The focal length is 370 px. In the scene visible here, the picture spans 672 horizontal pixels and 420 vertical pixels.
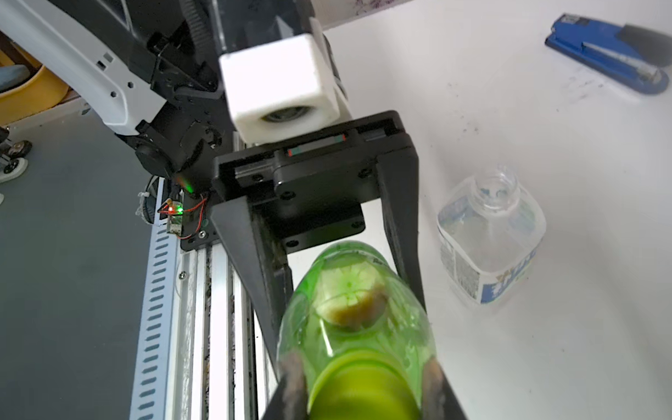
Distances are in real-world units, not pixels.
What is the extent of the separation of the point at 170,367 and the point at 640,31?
657 mm

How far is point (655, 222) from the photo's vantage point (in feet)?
1.191

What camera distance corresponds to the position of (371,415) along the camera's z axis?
0.075m

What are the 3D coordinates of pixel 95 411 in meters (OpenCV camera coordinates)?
(-0.262, 0.203, 0.448)

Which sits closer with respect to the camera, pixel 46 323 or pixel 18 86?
pixel 46 323

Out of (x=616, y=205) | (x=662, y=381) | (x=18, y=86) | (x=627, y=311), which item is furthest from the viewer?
(x=18, y=86)

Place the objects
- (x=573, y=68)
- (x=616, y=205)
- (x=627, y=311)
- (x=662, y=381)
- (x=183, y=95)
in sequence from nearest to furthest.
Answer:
(x=183, y=95)
(x=662, y=381)
(x=627, y=311)
(x=616, y=205)
(x=573, y=68)

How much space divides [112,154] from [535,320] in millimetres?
654

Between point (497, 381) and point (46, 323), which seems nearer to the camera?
point (497, 381)

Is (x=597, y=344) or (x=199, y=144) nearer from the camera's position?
(x=597, y=344)

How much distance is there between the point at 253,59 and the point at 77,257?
1.861ft

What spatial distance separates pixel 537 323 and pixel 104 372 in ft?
1.576

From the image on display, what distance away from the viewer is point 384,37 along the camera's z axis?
0.592 metres

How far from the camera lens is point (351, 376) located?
0.079 metres

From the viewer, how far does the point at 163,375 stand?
444 millimetres

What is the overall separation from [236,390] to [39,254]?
38.3cm

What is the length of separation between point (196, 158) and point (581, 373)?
453 millimetres

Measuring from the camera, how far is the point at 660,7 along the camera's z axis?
1.548 feet

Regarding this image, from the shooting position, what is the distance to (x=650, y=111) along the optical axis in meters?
0.413

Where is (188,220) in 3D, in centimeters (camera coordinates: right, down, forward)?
(-19.4, 1.1, 51.0)

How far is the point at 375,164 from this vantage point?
0.184 m

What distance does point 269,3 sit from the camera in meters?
0.109

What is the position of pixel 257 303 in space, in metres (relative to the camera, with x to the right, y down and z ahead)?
(-0.035, 0.039, 0.177)
